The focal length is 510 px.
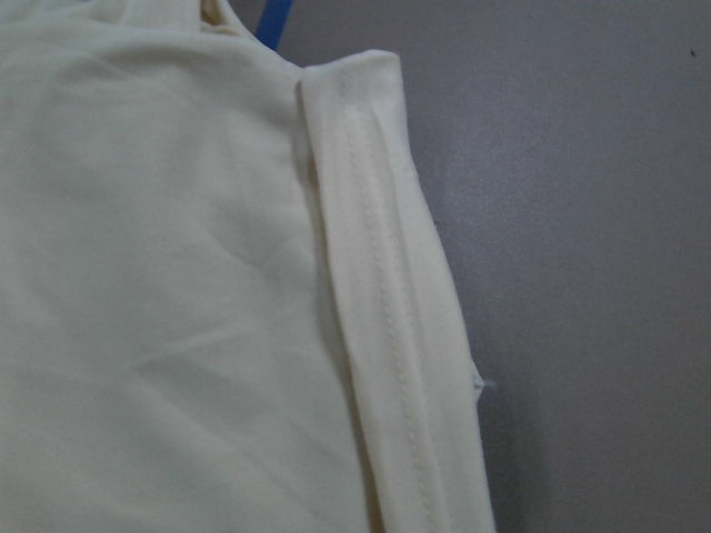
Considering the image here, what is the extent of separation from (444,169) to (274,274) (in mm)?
79

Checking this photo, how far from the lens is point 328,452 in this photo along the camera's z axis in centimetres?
15.9

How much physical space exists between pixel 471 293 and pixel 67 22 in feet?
0.556

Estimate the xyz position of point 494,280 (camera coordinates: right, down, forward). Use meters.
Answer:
(0.050, 0.006, 0.188)

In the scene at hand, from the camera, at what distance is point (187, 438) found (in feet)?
0.497

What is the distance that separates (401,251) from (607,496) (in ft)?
0.346

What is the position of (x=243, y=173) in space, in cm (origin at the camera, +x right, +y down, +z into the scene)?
(-3.9, -3.1, 17.6)

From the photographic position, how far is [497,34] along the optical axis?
225 millimetres

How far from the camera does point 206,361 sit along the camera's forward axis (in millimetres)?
161

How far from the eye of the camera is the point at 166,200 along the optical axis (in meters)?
0.169

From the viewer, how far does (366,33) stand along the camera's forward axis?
0.214 metres

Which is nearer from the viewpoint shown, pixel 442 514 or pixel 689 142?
pixel 442 514

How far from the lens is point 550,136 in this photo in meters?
0.212

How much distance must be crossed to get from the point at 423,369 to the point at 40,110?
153 mm

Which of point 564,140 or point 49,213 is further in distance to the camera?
point 564,140

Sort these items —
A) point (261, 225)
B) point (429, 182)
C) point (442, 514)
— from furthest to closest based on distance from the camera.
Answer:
point (429, 182) > point (261, 225) > point (442, 514)

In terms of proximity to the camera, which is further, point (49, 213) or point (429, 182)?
point (429, 182)

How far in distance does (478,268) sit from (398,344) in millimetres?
47

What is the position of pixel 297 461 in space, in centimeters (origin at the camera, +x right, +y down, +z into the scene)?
(-1.8, 6.0, 15.6)

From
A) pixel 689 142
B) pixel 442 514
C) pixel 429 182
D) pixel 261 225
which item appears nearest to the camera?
pixel 442 514

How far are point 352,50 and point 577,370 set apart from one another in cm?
15.1

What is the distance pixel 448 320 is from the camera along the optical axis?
0.167 m

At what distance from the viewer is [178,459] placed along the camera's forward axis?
0.148 metres
